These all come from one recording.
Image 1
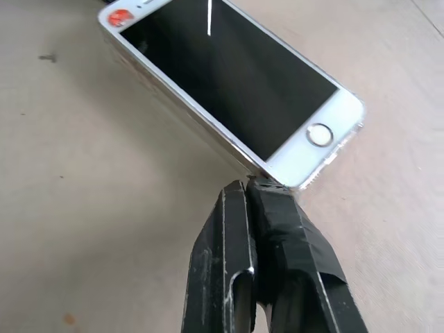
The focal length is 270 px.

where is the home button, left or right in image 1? Right.
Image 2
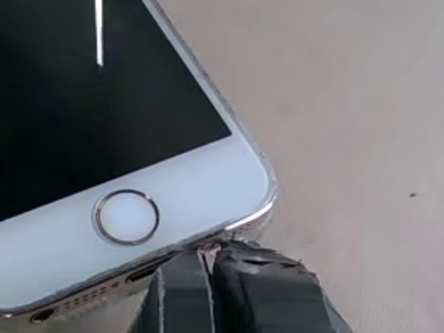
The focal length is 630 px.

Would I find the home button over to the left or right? Left.
